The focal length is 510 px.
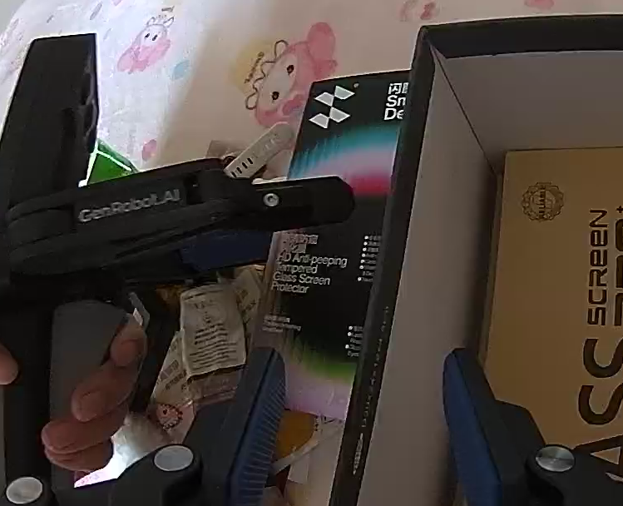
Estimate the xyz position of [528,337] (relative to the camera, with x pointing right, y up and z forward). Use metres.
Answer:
(0.081, -0.033, 0.180)

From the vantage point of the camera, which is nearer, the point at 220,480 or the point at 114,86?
the point at 220,480

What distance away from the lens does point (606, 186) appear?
0.601 ft

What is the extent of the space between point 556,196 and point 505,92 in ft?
0.17

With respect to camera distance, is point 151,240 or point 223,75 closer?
point 151,240

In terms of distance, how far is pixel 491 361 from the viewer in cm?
18.4

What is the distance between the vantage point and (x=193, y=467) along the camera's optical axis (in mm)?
77

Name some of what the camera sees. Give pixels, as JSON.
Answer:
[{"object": "yellow tempered-glass pack", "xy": [602, 324]}]

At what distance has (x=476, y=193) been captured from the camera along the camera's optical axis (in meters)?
0.20

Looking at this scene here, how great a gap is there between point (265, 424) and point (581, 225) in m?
0.15

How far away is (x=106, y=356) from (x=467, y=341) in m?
0.13

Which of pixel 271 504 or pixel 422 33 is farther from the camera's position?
pixel 271 504

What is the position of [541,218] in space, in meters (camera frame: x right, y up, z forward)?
(0.093, 0.014, 0.194)

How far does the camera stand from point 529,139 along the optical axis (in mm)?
198

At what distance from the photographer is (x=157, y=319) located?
0.29 metres

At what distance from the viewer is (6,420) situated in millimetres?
153

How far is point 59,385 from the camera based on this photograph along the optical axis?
16.5 centimetres

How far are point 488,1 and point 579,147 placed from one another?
0.12 metres
